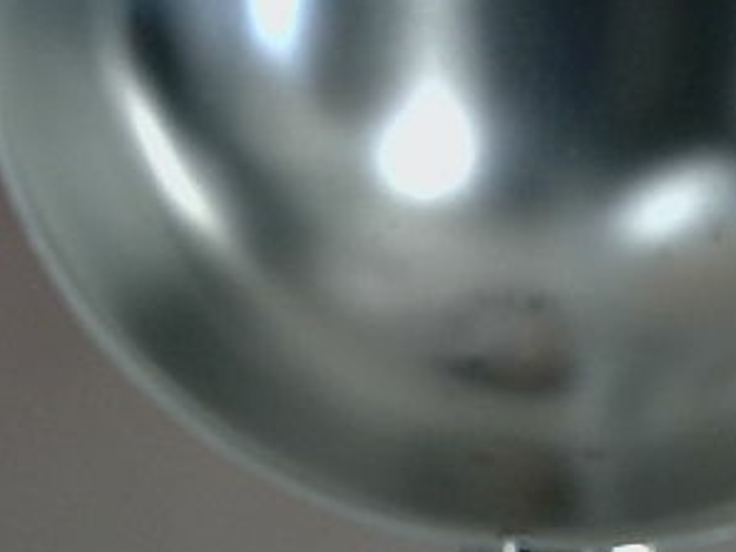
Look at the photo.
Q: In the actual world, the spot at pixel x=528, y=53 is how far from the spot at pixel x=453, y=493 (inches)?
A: 1.4 in.
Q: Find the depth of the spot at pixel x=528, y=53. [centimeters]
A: 9.4 cm.
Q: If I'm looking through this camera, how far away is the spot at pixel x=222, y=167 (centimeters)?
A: 9.3 cm.
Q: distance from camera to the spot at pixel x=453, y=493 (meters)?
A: 0.082 m.
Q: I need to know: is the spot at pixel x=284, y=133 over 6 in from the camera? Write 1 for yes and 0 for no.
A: 0
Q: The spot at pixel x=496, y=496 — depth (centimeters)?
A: 8.1 cm.
